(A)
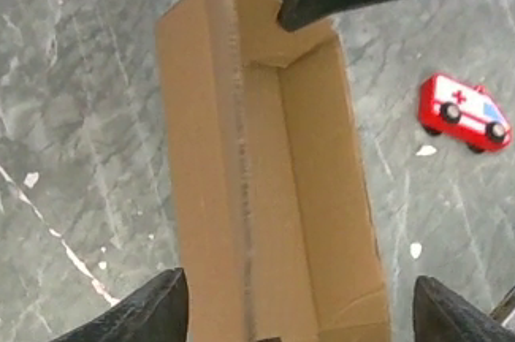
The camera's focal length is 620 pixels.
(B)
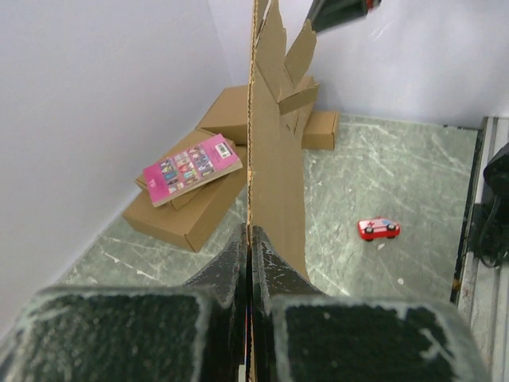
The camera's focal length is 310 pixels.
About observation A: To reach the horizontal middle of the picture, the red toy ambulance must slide left.
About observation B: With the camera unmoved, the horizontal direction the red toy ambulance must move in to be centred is left.
